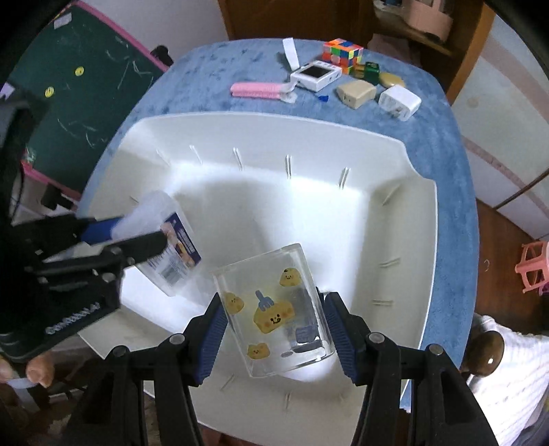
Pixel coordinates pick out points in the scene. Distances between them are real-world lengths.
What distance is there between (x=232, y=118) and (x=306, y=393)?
0.26 m

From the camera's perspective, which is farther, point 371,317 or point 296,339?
point 371,317

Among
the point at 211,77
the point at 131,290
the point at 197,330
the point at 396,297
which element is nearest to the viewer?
the point at 197,330

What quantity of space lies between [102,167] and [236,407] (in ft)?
1.15

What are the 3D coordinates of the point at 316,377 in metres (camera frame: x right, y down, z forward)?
(0.041, 0.130, 0.159)

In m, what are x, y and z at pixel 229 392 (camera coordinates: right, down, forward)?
(-0.037, 0.139, 0.146)

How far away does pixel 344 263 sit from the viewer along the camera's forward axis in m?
0.19

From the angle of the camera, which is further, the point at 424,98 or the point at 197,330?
the point at 424,98

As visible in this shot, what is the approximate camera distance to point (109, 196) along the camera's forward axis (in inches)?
7.25

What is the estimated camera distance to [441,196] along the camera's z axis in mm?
197

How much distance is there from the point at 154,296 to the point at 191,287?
0.157 feet

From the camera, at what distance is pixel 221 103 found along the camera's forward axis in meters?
0.27

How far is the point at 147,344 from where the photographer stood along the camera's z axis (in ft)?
0.53

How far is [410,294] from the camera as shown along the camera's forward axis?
0.12m

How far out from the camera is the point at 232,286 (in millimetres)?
111

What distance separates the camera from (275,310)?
106mm

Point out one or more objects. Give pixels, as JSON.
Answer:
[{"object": "green chalkboard", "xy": [85, 86]}]

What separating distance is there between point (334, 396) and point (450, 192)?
27.6cm
